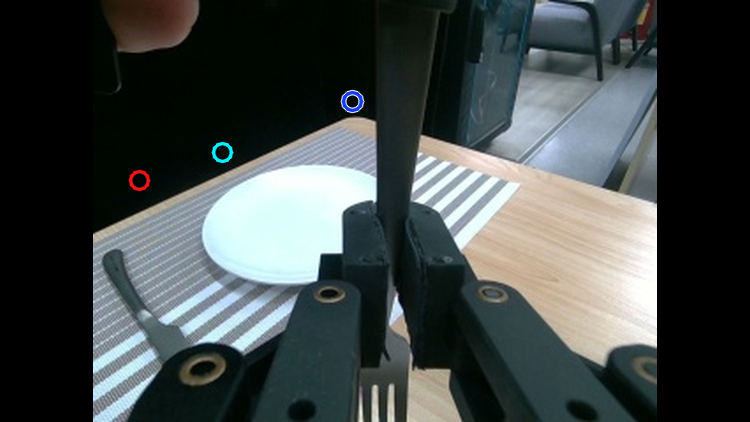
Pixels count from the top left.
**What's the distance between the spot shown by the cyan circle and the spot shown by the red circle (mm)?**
272

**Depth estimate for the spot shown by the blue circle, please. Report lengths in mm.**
1601

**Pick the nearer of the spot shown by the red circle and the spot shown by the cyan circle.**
spot shown by the red circle

